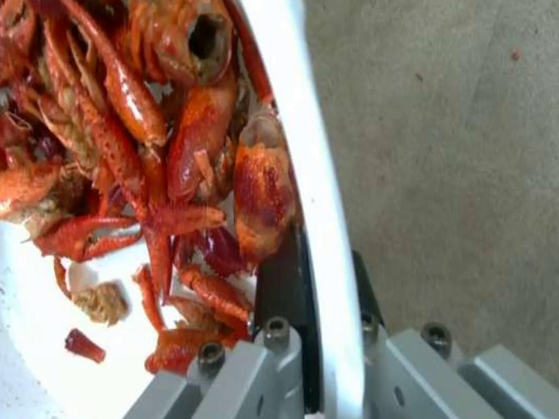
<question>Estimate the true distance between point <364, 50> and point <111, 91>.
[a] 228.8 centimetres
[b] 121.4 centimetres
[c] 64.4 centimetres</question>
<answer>c</answer>
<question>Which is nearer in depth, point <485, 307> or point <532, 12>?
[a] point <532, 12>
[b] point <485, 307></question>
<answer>a</answer>
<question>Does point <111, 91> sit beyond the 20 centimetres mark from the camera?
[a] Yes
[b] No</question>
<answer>b</answer>
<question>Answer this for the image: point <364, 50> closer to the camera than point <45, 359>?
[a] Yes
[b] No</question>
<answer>b</answer>
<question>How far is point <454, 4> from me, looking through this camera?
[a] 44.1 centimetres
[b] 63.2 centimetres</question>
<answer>b</answer>
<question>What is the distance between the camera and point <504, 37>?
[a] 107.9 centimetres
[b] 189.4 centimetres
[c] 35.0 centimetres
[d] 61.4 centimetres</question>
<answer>d</answer>
